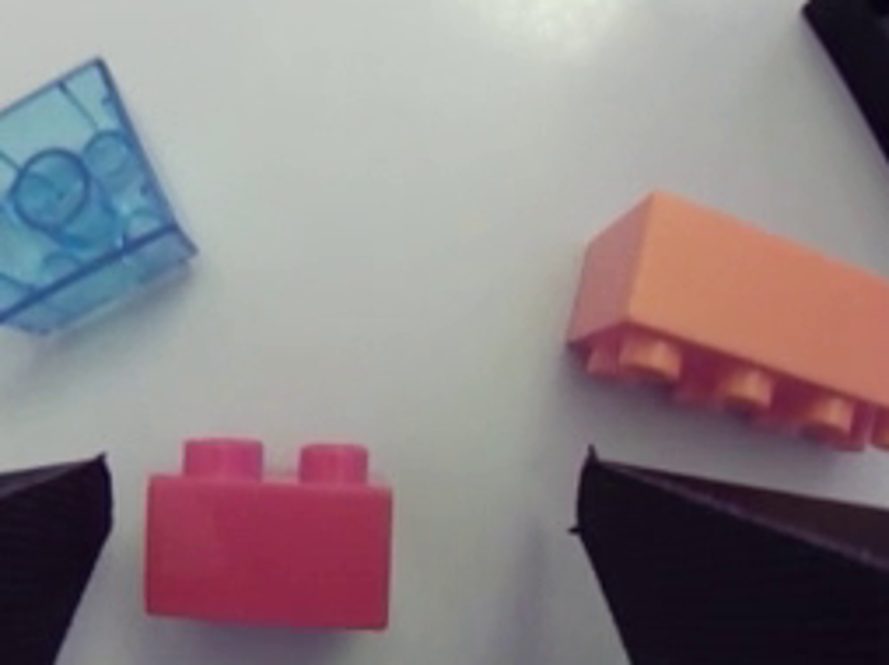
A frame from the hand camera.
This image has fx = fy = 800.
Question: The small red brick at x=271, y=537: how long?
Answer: 0.031 metres.

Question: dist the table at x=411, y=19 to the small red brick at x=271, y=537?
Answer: 0.095 metres.

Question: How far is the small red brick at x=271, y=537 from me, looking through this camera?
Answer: 0.095 metres.

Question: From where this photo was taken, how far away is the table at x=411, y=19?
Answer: 0.141 metres.

